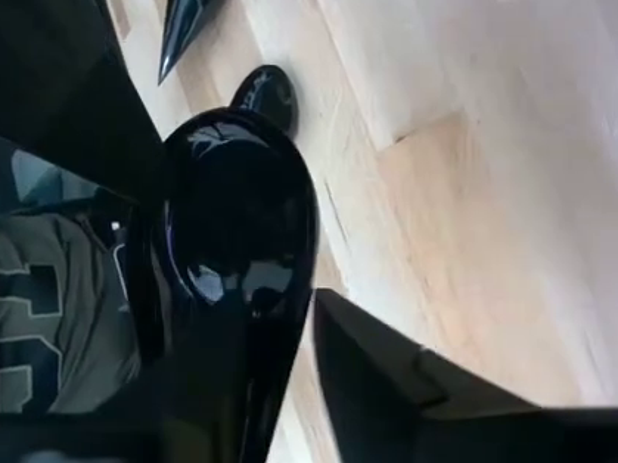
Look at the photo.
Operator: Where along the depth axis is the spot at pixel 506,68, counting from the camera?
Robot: 18.3 centimeters.
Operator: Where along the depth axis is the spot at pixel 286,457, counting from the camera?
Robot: 30.6 centimeters.
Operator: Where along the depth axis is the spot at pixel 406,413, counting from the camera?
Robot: 6.6 centimeters.
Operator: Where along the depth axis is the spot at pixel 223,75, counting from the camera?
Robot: 29.0 centimeters.
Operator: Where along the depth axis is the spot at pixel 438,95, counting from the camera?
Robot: 20.2 centimeters.
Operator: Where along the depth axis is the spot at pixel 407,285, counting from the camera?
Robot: 22.6 centimeters.
